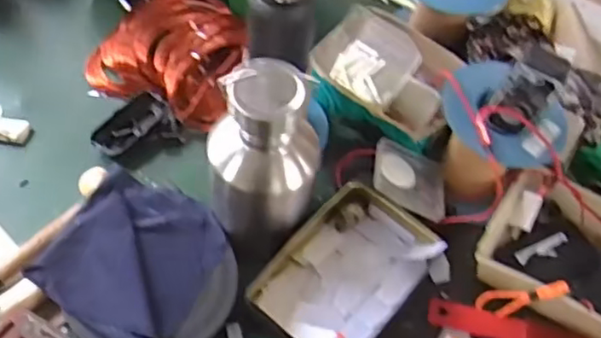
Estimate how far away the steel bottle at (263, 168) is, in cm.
68.0
